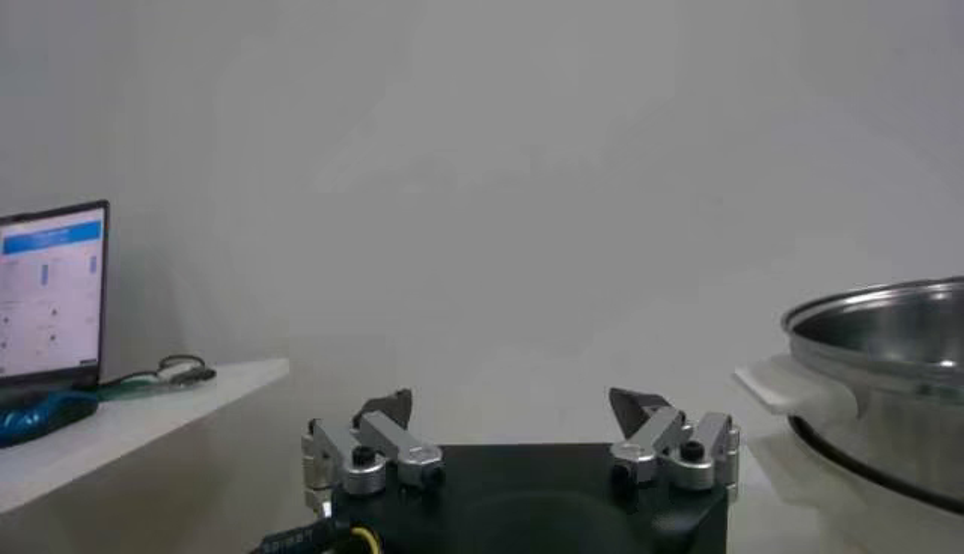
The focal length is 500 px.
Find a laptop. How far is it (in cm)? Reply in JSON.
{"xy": [51, 241], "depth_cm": 70.4}
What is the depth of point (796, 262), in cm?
62.2
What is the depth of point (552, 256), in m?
0.667
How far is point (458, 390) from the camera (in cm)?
70.1
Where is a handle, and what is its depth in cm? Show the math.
Position in the image: (791, 389)
Endpoints: (747, 367), (848, 419)
Size in pixels = sqrt((848 - 747)^2 + (419 - 367)^2) = 114 px
True size ≈ 7.3 cm
Distance from the camera = focal length * true size / size in pixels = 500 * 7.3 / 114 = 32.0 cm
